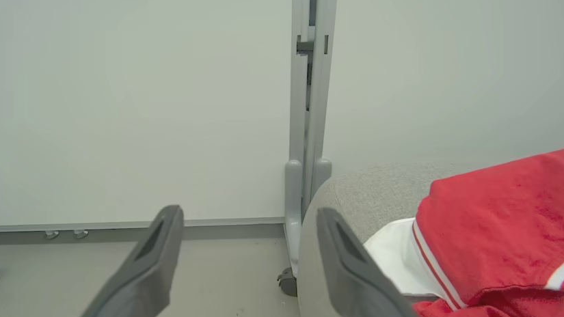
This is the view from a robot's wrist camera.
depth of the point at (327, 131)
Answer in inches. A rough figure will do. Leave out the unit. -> 30
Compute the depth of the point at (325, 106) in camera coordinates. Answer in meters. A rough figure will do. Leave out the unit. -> 0.75
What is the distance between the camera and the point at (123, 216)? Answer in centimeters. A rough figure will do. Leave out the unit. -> 81
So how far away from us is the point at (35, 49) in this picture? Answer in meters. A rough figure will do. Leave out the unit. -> 0.63
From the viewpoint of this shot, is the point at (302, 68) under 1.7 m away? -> yes
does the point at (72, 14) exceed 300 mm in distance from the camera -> yes
